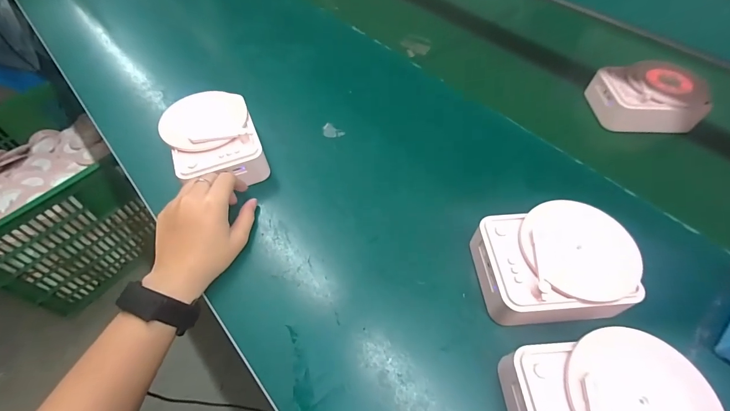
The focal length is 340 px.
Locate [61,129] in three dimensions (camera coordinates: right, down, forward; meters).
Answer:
(-1.035, -0.260, 1.167)

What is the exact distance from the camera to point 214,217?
33.2cm

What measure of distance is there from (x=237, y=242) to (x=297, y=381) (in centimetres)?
14.6

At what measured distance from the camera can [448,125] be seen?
0.486 m

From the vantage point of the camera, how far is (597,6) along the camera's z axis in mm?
1089

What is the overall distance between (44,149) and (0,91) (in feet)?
0.651

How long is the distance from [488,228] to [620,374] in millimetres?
147

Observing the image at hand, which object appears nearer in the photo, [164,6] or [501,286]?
[501,286]

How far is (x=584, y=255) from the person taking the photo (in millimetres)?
310

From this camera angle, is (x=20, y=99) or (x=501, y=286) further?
(x=20, y=99)

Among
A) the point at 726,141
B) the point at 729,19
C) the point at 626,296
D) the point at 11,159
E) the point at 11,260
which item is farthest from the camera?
the point at 11,159

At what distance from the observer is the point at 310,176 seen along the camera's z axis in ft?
1.420

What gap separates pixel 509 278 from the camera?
304 millimetres

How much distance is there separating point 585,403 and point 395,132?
359mm

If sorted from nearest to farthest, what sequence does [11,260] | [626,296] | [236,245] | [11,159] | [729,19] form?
[626,296] < [236,245] < [11,260] < [729,19] < [11,159]

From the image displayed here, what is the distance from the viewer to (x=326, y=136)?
0.469 metres

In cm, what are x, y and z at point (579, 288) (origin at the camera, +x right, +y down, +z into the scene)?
(18.5, 7.2, 29.4)

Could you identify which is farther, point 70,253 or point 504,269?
point 70,253

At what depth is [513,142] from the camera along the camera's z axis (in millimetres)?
453

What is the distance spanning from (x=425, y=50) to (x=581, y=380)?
0.540m

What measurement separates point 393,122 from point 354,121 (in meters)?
0.057

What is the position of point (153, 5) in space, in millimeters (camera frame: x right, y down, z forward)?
(-530, -501, 859)

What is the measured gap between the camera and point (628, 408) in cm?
24.4
